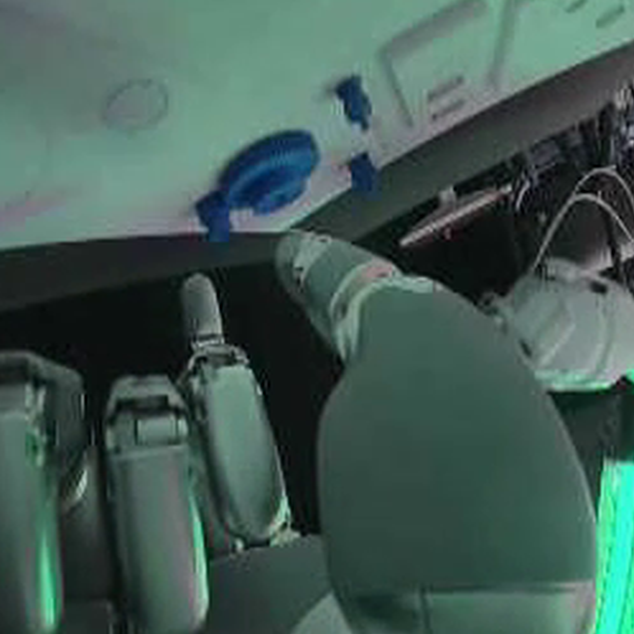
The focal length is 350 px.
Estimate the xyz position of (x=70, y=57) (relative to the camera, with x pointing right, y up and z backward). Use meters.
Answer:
(-0.064, 0.057, -0.068)

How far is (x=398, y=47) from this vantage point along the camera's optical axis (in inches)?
5.42

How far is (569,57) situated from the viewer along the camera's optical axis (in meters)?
0.191

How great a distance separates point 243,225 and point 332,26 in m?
0.189

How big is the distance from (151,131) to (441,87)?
0.160 metres

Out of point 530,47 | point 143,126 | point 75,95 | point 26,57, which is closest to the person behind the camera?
point 26,57

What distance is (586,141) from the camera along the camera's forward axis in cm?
57.2

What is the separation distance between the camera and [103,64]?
77 mm

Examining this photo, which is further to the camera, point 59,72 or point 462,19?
point 462,19

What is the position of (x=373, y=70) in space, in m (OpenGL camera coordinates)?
(0.028, 0.096, -0.151)

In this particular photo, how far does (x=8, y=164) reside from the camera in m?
0.084

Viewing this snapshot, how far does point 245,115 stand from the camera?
0.143 meters

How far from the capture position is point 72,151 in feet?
0.330

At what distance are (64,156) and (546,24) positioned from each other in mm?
236

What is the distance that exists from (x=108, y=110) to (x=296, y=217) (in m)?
0.253

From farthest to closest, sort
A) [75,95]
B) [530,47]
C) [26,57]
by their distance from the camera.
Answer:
1. [530,47]
2. [75,95]
3. [26,57]

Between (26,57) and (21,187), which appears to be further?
(21,187)

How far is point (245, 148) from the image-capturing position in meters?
0.170

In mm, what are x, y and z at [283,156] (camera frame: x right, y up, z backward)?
(-17, 67, -171)

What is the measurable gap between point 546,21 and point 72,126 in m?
0.224

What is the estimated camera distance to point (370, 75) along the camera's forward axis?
6.08 inches

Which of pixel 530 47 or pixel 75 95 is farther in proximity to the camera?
pixel 530 47

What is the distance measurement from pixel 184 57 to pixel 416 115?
163mm
